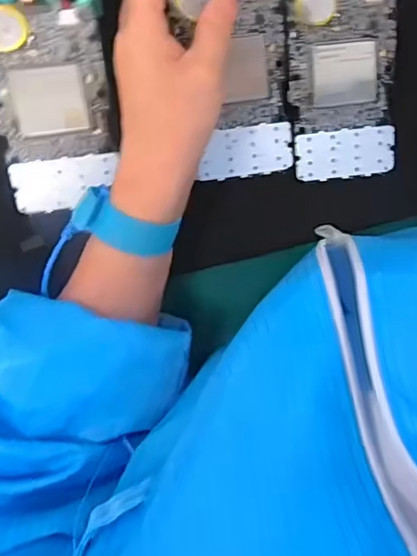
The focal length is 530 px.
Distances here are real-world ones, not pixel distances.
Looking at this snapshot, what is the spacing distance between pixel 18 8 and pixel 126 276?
16.2 cm

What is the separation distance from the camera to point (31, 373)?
0.313m

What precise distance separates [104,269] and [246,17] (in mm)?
168

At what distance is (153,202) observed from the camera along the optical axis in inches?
11.30

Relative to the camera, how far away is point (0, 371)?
31.2 cm

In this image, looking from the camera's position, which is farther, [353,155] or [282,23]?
[353,155]

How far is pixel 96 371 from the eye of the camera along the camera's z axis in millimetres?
318

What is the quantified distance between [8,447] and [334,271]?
0.192 m

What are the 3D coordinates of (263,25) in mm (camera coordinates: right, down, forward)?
(33, -153, 293)

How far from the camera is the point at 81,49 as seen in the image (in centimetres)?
29.2

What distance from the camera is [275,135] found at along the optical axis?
0.333 metres

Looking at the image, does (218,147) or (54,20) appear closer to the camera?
(54,20)

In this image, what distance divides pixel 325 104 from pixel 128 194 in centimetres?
13.6

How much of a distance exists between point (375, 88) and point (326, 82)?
3.2 cm

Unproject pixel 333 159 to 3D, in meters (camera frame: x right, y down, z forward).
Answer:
(0.084, -0.080, 0.341)

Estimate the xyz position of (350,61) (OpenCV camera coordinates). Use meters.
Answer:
(0.088, -0.134, 0.302)

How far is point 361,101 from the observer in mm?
317

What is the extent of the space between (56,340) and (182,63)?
0.162 metres

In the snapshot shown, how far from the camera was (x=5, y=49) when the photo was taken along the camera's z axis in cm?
28.9

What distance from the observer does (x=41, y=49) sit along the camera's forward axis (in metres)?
0.292

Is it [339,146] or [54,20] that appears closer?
[54,20]
